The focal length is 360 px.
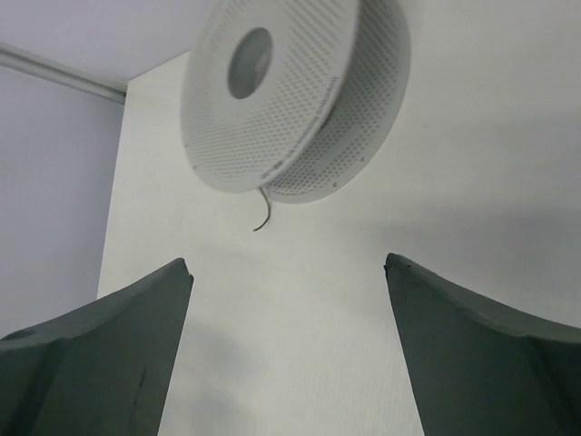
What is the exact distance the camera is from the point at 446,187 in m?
0.216

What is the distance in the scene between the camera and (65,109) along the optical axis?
64.5 cm

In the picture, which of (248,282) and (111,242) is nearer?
(248,282)

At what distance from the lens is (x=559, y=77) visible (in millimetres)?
180

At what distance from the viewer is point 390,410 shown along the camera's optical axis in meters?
0.225

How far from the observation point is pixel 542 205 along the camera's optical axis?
18.0 cm

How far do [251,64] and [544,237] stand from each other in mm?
234

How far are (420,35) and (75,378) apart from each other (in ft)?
0.868

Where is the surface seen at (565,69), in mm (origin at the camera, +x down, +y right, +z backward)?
(-78, 140, -179)

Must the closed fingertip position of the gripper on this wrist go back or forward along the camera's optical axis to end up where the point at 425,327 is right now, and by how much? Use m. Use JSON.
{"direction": "back", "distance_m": 0.041}

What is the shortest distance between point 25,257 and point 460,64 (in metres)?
0.726

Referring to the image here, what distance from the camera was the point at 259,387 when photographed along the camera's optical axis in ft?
1.026

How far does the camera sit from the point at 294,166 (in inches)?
12.27

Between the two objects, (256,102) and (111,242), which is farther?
(111,242)

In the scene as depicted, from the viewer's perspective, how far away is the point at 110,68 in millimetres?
601

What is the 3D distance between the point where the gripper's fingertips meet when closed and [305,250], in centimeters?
14.3

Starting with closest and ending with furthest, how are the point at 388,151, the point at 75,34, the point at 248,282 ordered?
1. the point at 388,151
2. the point at 248,282
3. the point at 75,34

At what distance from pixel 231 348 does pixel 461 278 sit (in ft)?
0.760

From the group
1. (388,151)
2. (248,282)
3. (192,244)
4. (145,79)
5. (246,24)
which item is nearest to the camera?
(388,151)

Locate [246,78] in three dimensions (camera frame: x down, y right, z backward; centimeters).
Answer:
(-11.7, -3.6, -28.6)

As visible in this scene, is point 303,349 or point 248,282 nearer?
point 303,349

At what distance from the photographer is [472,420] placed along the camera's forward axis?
0.081m

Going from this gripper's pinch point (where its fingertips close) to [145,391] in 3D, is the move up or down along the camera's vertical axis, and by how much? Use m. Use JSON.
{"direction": "down", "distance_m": 0.031}

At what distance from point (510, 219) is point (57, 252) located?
0.731 metres

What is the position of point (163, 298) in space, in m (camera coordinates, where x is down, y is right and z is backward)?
(0.025, -0.042, -0.116)

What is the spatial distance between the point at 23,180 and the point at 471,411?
746 millimetres

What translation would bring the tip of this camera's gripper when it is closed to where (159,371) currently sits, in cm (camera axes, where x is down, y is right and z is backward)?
(2.9, -4.1, 3.8)
